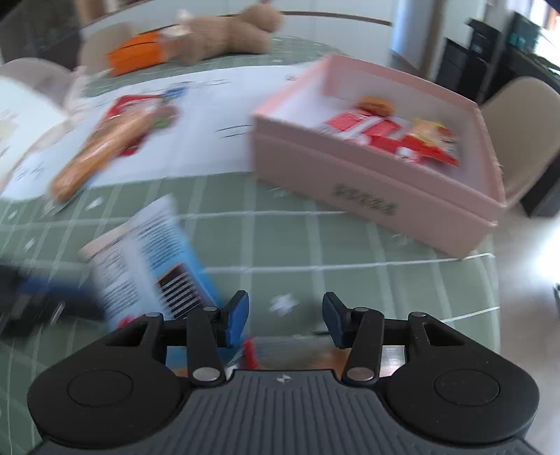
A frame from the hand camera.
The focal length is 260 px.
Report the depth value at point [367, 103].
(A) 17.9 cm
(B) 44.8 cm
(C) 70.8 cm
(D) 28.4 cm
(D)

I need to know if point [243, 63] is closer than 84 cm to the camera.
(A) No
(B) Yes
(B)

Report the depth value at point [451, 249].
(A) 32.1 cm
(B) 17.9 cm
(B)

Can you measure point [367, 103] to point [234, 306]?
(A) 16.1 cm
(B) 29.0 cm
(B)

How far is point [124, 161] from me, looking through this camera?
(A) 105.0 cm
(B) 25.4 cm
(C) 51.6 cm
(B)

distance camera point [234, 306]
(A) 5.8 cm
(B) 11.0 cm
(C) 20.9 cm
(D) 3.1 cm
(B)

